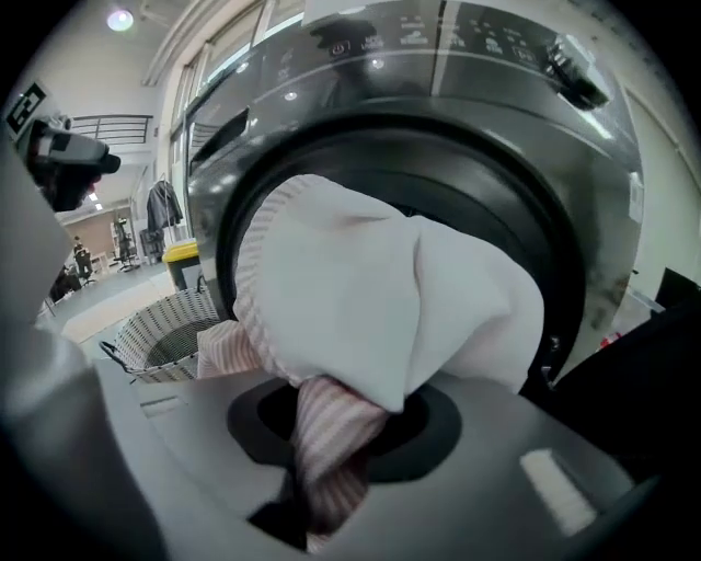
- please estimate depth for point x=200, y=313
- 516mm from the camera.
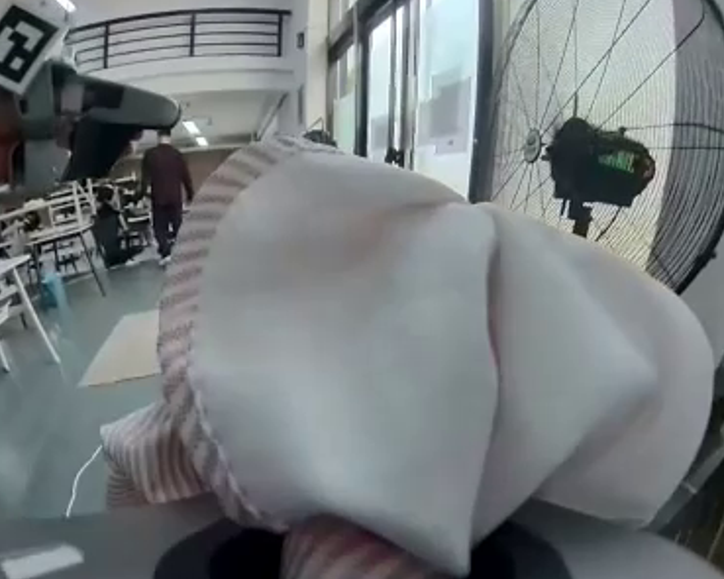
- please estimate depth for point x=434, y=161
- 1839mm from the camera.
